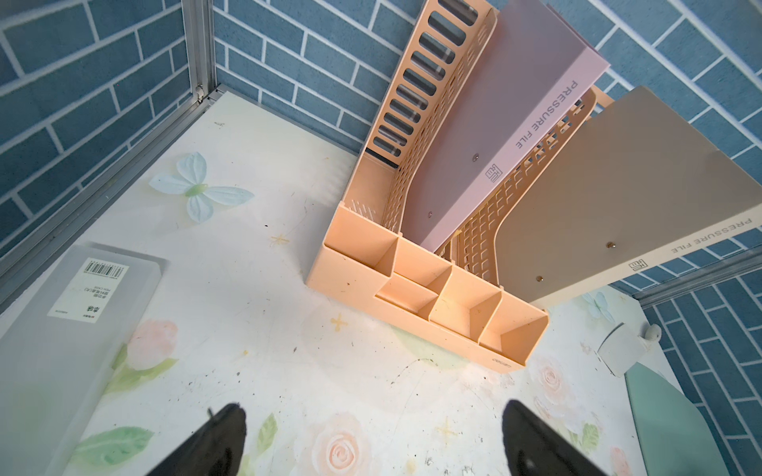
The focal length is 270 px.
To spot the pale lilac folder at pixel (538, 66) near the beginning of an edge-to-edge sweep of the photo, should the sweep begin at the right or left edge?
Right
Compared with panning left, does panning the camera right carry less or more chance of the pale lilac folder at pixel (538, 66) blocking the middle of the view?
More
